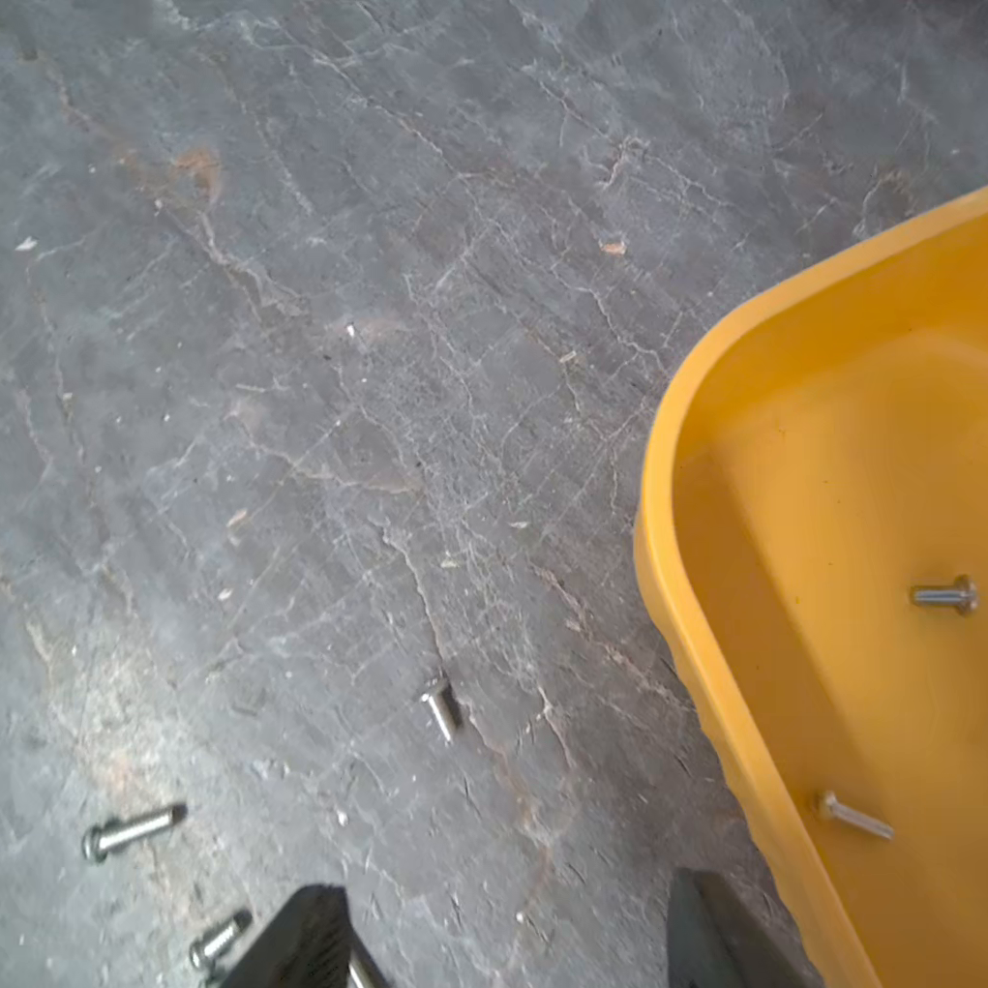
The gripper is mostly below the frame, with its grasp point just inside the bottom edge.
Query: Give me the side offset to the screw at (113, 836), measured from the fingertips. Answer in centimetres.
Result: left: 11.2
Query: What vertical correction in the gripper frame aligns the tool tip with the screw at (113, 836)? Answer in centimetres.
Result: down: 5.7
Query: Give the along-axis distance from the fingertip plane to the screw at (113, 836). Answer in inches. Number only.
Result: 2.6
